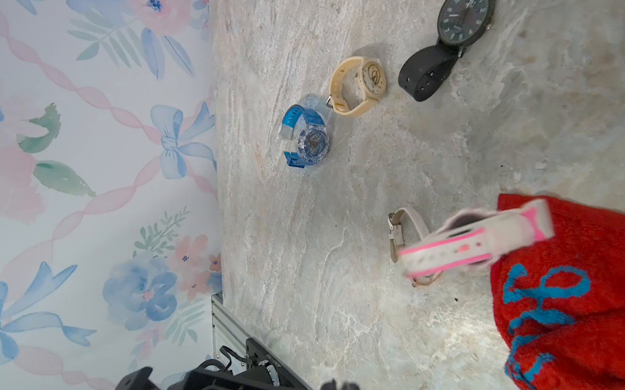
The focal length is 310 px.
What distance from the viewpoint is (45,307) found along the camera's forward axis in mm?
602

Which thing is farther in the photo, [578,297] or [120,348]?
[120,348]

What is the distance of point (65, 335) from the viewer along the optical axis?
62.0 centimetres

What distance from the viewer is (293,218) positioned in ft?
1.480

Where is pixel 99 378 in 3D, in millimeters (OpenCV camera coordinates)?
(-425, 348, 652)

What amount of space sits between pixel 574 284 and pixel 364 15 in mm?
289

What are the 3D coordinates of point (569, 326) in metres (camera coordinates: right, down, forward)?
(0.157, 0.075, 0.169)

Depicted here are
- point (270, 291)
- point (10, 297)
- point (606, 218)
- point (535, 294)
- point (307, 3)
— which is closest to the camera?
point (606, 218)

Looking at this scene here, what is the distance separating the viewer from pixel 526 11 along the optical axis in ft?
0.667

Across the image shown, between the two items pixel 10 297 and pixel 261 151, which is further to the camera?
pixel 10 297

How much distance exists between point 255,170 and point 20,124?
39.3 centimetres

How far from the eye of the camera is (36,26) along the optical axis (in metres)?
0.597

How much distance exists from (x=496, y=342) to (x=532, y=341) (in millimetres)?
45

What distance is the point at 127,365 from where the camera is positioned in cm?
67.9

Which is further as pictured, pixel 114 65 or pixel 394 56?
pixel 114 65

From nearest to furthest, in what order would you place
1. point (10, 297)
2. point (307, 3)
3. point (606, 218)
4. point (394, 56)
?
point (606, 218) → point (394, 56) → point (307, 3) → point (10, 297)

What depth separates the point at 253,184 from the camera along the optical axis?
0.557 m

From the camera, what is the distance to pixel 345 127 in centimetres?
35.6

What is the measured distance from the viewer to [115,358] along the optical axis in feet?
2.190

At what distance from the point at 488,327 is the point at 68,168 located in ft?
2.319

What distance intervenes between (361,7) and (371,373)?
0.364 m

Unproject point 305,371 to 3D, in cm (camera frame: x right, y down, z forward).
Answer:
(-1.0, 24.3, 44.5)

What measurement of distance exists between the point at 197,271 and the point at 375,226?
56.1 centimetres
